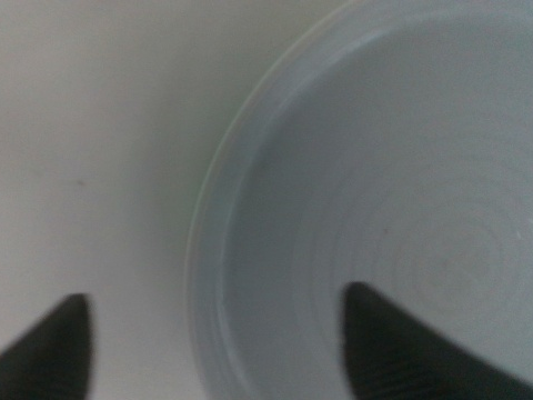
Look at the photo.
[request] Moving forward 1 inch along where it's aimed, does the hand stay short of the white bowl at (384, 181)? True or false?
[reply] true
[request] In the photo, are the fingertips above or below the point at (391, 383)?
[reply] Above.
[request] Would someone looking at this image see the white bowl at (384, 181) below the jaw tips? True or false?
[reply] False.
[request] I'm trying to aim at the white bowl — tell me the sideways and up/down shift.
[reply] 2.3 inches to the right and 0.5 inches up.
